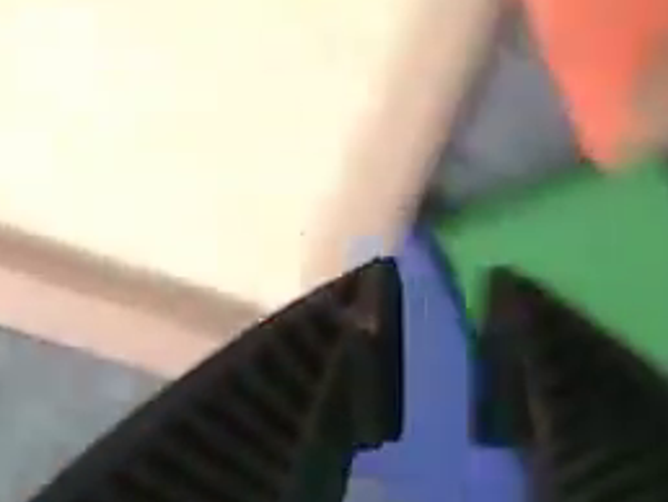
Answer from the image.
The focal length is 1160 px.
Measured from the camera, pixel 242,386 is 112 millimeters away.
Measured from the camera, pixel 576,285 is 178 millimeters away.
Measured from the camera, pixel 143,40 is 176 millimeters away.
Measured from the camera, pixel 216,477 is 100 millimeters away.
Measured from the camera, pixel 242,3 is 172 millimeters away.
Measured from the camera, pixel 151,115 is 181 millimeters away.
